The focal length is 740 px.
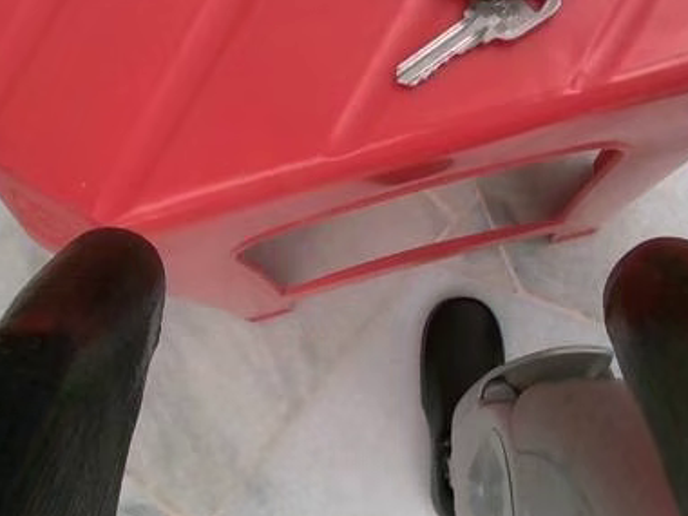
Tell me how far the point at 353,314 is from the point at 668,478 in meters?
0.55

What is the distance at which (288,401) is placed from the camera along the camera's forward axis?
2.102ft

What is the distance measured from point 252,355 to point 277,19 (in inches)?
18.29

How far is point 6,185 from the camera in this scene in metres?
0.23

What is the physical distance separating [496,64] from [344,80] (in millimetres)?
43

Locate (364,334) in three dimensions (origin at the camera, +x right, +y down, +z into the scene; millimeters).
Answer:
(18, 65, 637)

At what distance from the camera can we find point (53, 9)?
0.22m

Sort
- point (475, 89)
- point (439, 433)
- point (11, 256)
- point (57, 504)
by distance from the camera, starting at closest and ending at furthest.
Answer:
1. point (57, 504)
2. point (475, 89)
3. point (439, 433)
4. point (11, 256)

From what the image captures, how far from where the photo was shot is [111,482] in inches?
3.19

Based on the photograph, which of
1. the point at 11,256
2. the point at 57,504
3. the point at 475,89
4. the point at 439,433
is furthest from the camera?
the point at 11,256

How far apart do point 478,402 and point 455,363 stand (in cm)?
18.0

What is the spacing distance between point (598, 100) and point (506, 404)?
0.636 feet

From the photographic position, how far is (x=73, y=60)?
0.22 meters

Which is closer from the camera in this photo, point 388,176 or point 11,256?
point 388,176

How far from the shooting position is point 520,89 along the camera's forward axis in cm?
20.4

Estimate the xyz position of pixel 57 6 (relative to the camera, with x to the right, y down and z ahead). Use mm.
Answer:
(-86, -75, 216)

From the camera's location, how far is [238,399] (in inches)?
25.35

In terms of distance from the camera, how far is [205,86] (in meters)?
0.21

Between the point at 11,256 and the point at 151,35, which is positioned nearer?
the point at 151,35

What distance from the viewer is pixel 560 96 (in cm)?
20.5

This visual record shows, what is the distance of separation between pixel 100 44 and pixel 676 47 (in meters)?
0.16

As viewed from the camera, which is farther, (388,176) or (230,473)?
(230,473)

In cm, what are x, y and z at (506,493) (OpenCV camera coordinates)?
(7.4, 10.8, 33.8)
